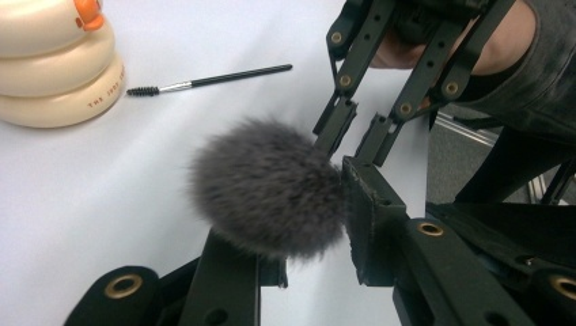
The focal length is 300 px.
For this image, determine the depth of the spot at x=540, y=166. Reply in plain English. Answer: Roughly 38.2 cm from the viewpoint.
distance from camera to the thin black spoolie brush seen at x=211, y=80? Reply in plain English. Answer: It's 29.0 cm away.
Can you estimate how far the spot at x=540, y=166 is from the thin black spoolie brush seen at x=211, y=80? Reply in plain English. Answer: Straight line: 42.6 cm.
